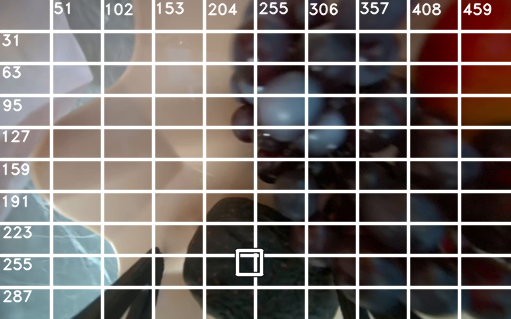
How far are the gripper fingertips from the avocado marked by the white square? approx 2.6 cm
